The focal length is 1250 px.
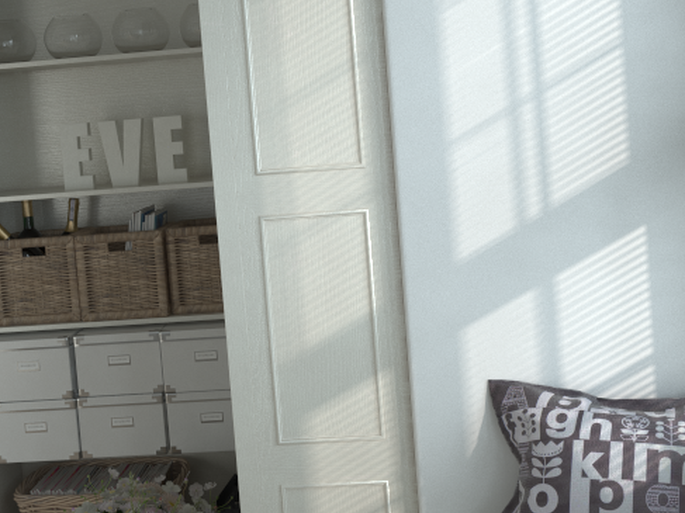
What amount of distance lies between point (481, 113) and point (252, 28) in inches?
20.9

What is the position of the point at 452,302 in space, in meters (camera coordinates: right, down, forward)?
(0.24, 0.10, 2.72)

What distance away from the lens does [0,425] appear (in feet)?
12.5

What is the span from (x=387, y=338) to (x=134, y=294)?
1.30 meters

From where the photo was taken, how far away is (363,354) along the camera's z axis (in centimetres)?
278

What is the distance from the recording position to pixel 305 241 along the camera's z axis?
109 inches

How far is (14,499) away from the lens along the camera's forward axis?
3909mm

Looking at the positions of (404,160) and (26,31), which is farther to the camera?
(26,31)

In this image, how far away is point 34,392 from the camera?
12.5 feet

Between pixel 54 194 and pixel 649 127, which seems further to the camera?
pixel 54 194

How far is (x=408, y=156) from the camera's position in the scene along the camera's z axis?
2.68m

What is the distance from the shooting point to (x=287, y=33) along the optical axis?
270cm

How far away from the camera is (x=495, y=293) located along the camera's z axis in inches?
107

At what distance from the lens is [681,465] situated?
2544 millimetres

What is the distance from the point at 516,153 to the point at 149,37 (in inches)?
60.2

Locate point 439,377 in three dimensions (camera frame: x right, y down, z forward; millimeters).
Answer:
(210, 262, 2746)

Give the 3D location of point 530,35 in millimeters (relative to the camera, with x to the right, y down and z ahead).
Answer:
(398, -468, 2640)

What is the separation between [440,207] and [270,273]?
0.40 meters

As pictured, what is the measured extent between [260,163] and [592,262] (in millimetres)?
746

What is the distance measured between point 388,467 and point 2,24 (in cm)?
193

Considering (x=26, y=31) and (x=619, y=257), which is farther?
(x=26, y=31)
